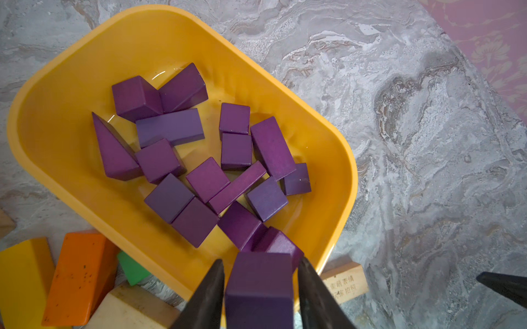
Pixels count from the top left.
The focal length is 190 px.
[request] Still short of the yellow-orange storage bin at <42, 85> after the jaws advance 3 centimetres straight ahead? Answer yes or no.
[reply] Yes.
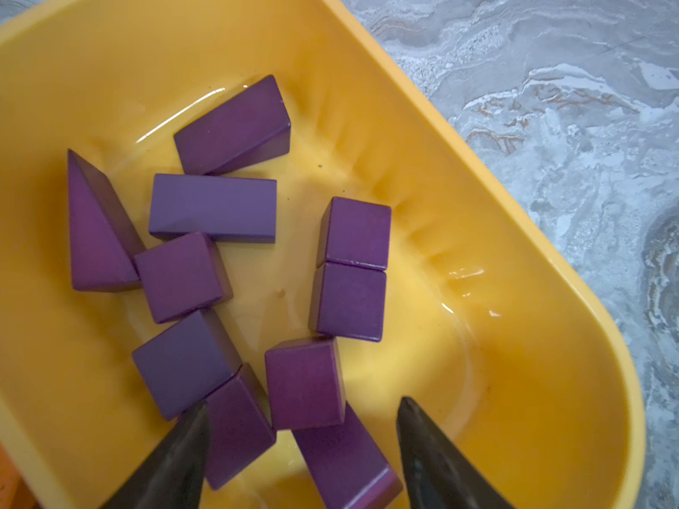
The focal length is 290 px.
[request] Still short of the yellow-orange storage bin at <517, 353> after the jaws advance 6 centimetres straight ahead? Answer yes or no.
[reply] No.
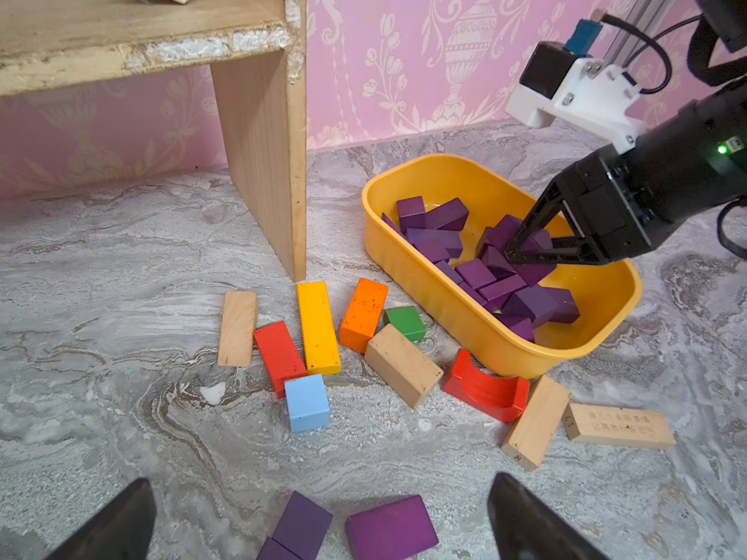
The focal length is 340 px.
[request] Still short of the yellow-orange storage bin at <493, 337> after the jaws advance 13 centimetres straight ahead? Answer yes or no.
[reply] Yes.
